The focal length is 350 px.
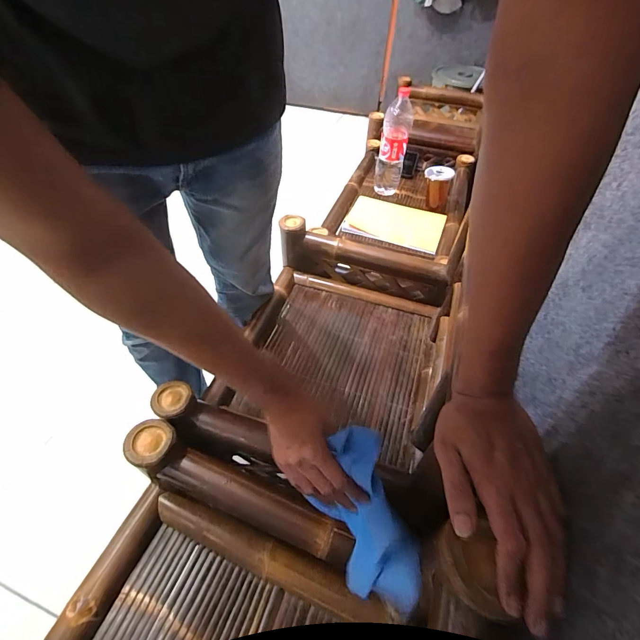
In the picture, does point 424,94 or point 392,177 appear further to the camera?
point 424,94

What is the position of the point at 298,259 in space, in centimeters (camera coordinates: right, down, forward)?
(-6.0, -17.0, 99.1)

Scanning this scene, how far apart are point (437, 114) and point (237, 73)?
166.7cm

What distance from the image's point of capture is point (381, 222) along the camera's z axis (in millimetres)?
1149

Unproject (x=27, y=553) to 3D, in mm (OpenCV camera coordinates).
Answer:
(-720, 575, 872)

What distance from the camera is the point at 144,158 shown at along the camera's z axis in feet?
1.507

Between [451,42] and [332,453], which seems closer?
[332,453]

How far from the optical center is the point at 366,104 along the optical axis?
95.38 inches

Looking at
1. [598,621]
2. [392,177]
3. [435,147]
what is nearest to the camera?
[598,621]

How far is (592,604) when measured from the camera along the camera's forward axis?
0.244 meters

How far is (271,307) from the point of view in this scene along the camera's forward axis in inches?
35.71

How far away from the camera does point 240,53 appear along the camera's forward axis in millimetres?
426

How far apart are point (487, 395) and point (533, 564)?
0.436 feet

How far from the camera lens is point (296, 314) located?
3.051 feet

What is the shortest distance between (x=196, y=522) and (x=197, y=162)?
565mm

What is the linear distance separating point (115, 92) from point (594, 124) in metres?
0.440

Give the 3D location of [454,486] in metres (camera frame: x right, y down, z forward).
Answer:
(0.116, 0.144, 0.306)

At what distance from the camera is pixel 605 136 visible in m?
0.199

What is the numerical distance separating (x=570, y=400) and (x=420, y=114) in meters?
1.840

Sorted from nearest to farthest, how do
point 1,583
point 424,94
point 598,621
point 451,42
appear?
point 598,621, point 1,583, point 424,94, point 451,42

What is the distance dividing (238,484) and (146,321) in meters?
0.328

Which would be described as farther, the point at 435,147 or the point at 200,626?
the point at 435,147

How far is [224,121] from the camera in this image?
48.3 cm
